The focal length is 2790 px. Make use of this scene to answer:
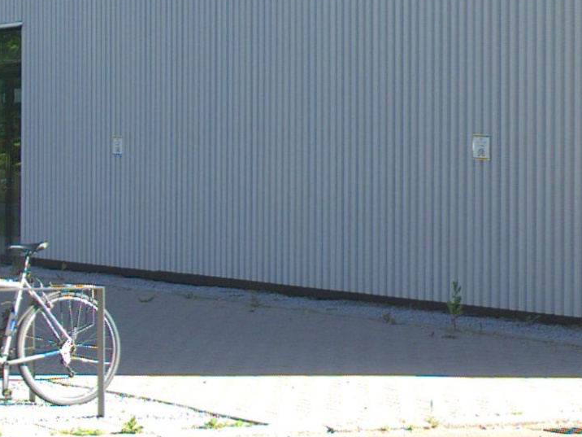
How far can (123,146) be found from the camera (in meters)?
31.8

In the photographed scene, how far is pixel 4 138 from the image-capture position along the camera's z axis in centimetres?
3635

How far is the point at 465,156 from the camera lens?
24.3 metres

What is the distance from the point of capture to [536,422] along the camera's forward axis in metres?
15.9

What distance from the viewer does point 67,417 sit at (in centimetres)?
1628

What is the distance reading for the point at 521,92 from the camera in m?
23.4

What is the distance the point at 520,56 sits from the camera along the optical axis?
921 inches

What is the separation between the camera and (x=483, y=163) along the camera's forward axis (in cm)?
2407

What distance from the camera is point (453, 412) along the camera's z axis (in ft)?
53.1
